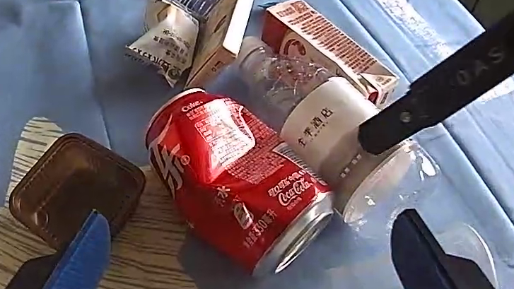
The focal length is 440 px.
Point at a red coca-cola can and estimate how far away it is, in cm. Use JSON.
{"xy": [239, 185], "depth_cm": 22.5}
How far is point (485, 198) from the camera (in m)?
0.31
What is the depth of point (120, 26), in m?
0.38
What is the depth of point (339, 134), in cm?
24.0
